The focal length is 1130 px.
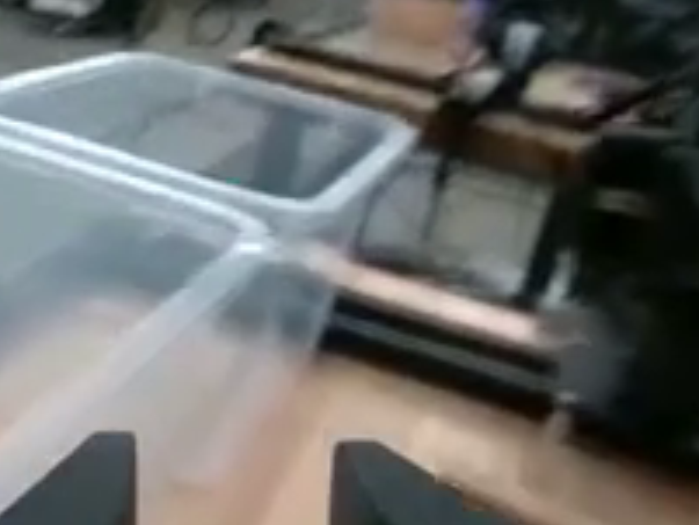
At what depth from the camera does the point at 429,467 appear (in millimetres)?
603

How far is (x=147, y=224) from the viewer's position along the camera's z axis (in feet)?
1.490

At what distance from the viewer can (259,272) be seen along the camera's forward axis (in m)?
0.418

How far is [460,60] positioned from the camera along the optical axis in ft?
5.575

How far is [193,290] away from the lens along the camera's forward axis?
14.24 inches

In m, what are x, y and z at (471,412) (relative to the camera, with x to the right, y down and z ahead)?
(0.068, 0.089, 0.684)

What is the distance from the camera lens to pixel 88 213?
18.12 inches

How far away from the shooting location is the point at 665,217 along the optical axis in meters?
0.535

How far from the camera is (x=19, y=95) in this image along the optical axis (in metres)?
0.536

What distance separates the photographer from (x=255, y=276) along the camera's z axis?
0.425m

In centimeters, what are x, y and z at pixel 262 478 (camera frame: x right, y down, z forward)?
(-4.4, 10.6, 55.3)

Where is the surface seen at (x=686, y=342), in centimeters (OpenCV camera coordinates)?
(18.5, 4.6, 67.9)
